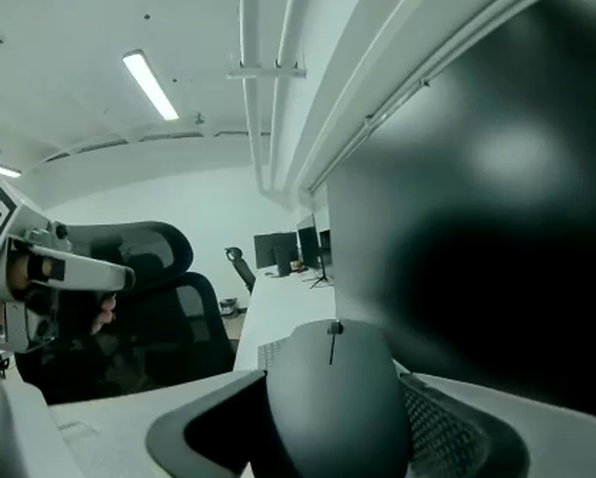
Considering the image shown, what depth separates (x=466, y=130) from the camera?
12.5cm

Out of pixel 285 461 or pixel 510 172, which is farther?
pixel 510 172

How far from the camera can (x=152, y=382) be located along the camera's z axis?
1.207 ft

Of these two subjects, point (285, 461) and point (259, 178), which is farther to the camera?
point (259, 178)

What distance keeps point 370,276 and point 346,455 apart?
0.874 feet

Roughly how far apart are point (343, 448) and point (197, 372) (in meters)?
0.572

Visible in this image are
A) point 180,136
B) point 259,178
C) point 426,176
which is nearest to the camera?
point 426,176

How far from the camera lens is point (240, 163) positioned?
365.6 cm

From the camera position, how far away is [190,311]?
0.553m

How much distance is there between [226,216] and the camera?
354.0 centimetres

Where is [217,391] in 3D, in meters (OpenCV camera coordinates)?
(-0.035, 0.060, 0.073)

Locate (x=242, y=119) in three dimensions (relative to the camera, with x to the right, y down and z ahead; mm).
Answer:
(-958, -1990, 3416)

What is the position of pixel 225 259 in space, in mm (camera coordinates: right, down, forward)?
(-1197, 323, 3476)

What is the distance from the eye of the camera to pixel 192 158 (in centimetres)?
352.3

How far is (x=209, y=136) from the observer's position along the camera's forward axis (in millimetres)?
3597

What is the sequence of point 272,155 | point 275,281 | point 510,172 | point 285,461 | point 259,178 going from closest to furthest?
point 285,461 < point 510,172 < point 275,281 < point 272,155 < point 259,178

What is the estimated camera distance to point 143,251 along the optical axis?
0.467 metres

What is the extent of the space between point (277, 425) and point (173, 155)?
4.291 meters

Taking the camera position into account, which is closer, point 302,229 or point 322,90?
point 322,90

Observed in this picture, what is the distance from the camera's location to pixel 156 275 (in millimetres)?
477

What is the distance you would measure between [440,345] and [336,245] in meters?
0.307

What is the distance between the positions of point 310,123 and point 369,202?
1577 mm

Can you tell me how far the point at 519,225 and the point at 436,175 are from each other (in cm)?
8.6
